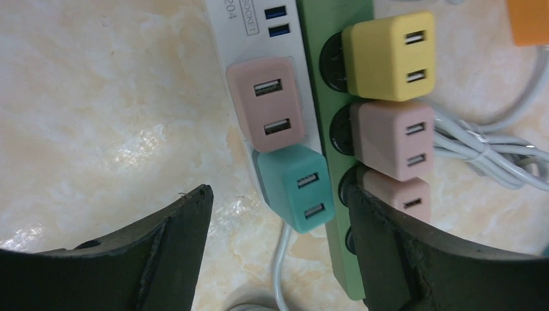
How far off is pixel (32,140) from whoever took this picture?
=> 17.1 centimeters
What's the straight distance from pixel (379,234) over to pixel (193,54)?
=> 15.2 centimeters
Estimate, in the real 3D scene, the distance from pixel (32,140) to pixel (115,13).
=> 9.3 centimeters
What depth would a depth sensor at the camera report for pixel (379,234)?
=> 10.2 centimeters
